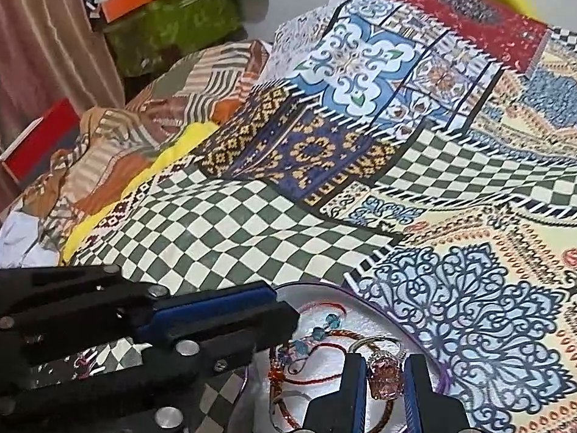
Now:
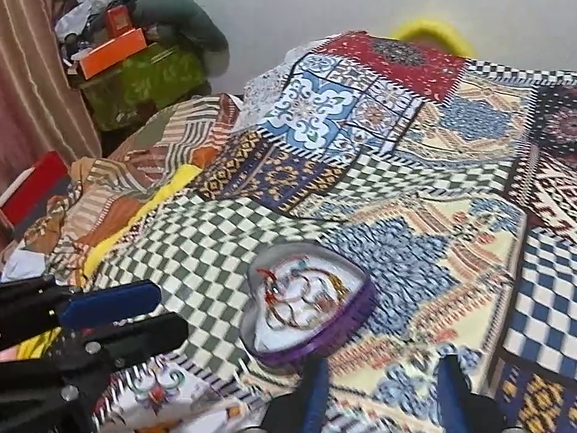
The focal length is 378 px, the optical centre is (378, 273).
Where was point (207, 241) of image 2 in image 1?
[197, 248]
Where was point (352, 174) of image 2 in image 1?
[410, 156]
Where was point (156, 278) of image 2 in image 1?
hidden
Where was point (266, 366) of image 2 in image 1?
out of view
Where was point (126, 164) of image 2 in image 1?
[140, 115]
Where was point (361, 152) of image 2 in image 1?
[422, 127]
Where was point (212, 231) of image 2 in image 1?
[206, 232]
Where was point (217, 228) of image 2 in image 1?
[213, 227]
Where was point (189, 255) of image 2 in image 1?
[171, 269]
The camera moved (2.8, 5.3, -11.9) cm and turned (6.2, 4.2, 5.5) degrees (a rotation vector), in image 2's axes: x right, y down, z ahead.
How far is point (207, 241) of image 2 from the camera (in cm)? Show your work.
Same point in image 1: (197, 248)
Lens distortion: too large to triangulate
Estimated depth ≈ 34.9 cm
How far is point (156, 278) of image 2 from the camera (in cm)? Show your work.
Same point in image 1: hidden, so can't triangulate
Estimated depth ≈ 32.1 cm
